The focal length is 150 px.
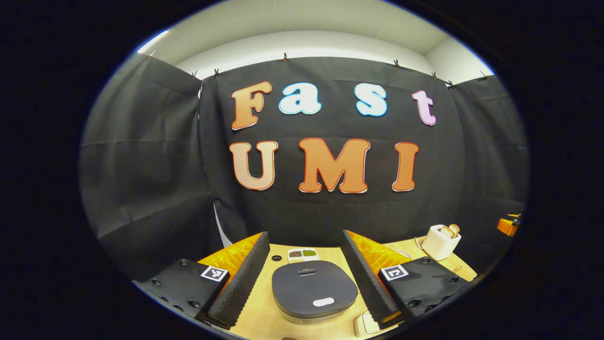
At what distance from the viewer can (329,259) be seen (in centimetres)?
65.6

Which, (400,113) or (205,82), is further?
(205,82)

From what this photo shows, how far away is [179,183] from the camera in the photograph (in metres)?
0.647

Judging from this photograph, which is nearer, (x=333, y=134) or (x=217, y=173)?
(x=333, y=134)

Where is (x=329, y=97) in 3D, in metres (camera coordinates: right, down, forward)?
(0.150, -0.460, 0.724)

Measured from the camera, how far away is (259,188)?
2.808 feet

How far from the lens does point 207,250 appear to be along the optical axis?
2.454ft

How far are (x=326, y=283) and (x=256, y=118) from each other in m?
0.916

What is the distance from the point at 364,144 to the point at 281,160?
1.457 feet

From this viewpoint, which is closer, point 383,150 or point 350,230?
point 383,150

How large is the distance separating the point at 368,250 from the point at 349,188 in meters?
0.688

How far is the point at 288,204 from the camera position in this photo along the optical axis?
83.4 centimetres

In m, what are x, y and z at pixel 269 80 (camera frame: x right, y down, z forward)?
(-0.200, -0.639, 0.753)

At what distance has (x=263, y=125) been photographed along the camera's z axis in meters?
0.796

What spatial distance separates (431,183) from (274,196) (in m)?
0.982

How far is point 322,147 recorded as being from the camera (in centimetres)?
75.2

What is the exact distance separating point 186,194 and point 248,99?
746 millimetres

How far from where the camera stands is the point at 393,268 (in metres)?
0.062

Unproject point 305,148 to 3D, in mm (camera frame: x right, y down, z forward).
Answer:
(15, -132, 767)

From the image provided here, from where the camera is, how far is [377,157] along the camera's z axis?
722 millimetres

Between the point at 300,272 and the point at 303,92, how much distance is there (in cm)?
92.8
